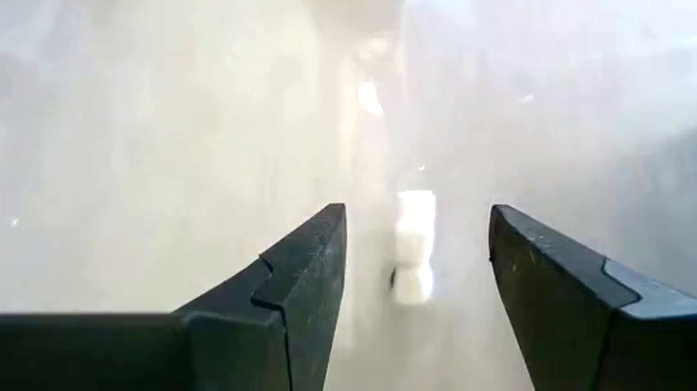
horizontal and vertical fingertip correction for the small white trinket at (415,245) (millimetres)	2 to the left / 24 down
